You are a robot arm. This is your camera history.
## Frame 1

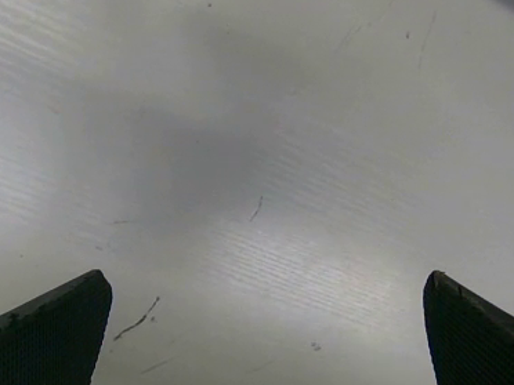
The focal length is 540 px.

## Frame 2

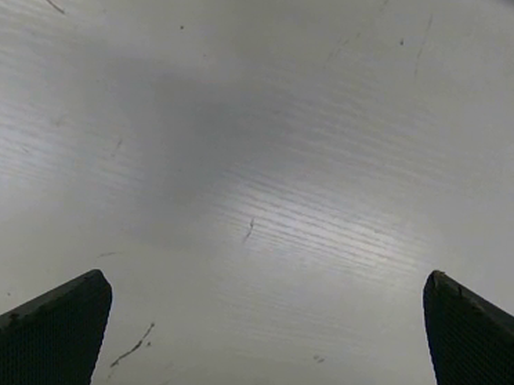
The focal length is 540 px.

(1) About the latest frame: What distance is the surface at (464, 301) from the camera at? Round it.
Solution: 11 cm.
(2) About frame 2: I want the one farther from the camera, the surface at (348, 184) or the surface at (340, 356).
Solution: The surface at (340, 356).
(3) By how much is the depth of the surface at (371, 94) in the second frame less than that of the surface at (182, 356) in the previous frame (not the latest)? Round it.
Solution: 6 cm.
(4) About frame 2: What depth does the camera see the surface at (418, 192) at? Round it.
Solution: 32 cm.
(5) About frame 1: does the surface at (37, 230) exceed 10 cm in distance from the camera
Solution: Yes.
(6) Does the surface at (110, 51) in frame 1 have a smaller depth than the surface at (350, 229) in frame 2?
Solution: Yes.
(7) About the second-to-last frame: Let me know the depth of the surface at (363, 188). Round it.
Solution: 33 cm.
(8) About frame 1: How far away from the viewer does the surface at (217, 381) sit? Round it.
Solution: 36 cm.
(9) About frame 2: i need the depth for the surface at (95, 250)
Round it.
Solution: 29 cm.
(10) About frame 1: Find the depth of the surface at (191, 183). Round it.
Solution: 31 cm.
